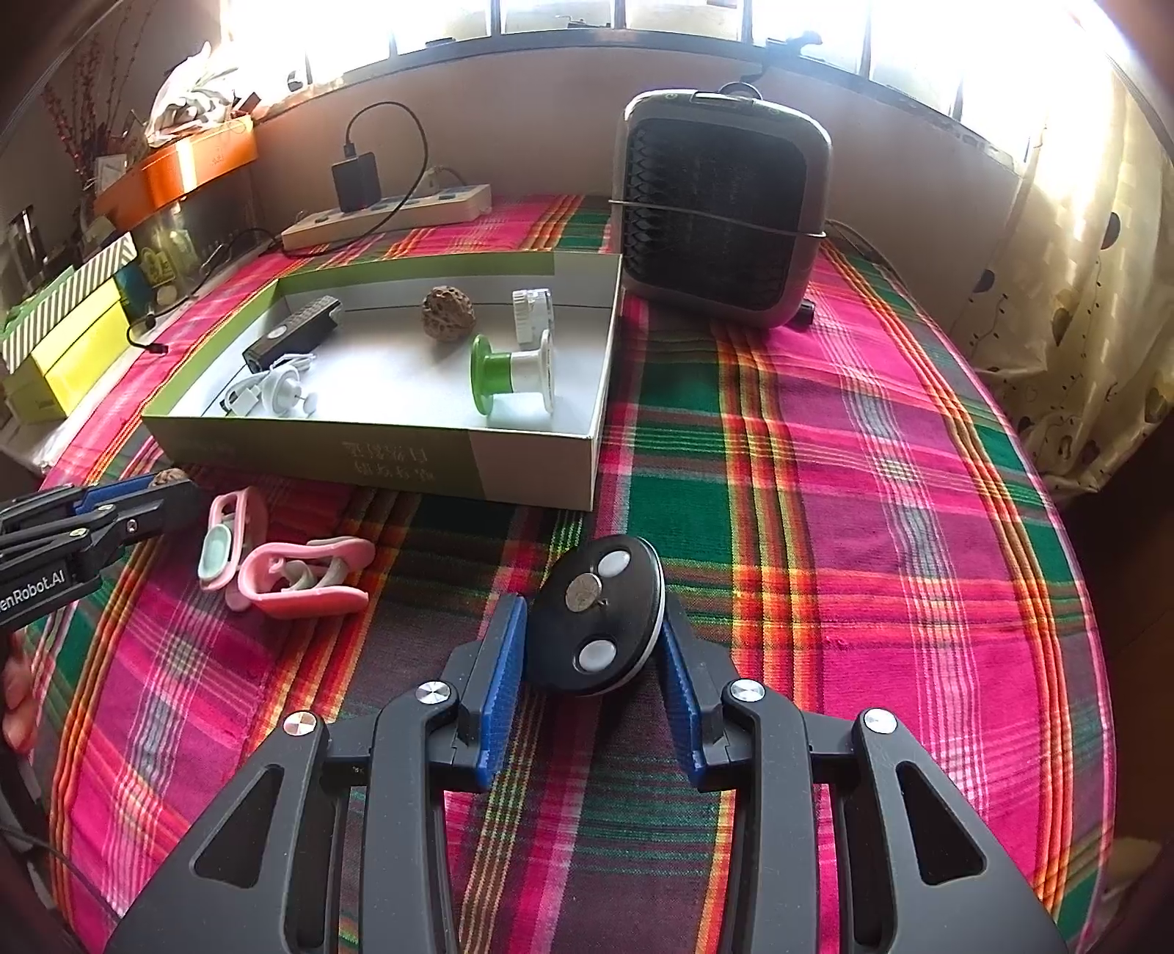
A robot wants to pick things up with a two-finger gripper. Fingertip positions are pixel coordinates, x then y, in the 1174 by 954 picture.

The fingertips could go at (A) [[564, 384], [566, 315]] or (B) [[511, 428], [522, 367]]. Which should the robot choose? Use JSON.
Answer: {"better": "B", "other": "finger_hits_object"}

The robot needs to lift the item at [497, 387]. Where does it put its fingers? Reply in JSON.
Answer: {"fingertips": [[431, 404], [603, 390]]}

